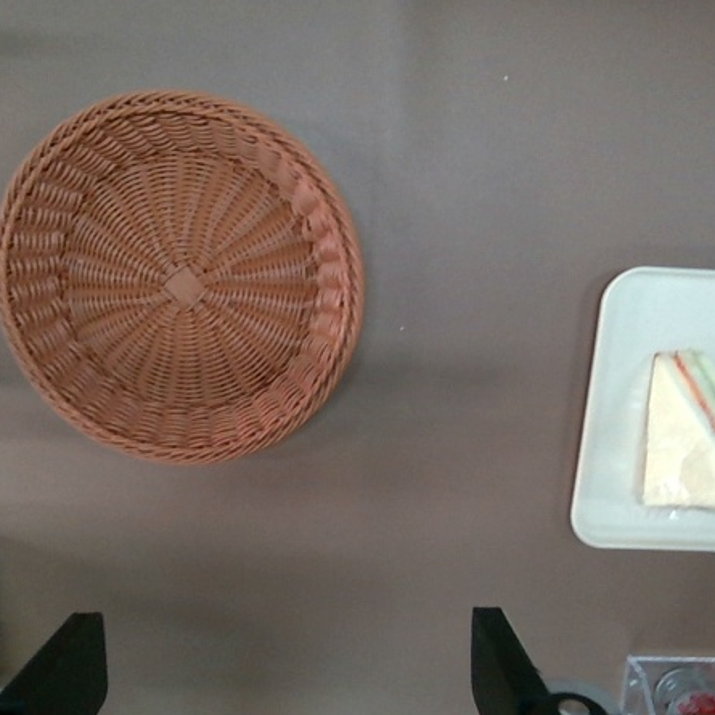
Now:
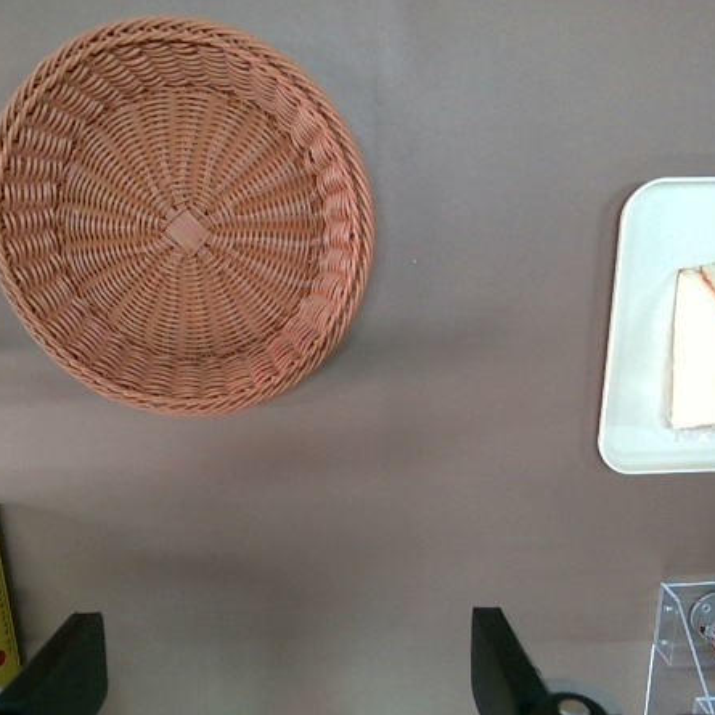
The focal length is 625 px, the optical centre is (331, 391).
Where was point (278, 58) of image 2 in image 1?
[283, 136]
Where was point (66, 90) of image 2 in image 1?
[81, 150]
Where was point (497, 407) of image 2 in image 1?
[474, 473]
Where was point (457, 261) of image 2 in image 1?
[443, 331]
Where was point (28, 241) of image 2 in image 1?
[31, 286]
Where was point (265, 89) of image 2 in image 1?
[269, 161]
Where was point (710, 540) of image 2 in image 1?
[678, 617]
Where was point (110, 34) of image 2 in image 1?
[127, 103]
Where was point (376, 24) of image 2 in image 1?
[379, 107]
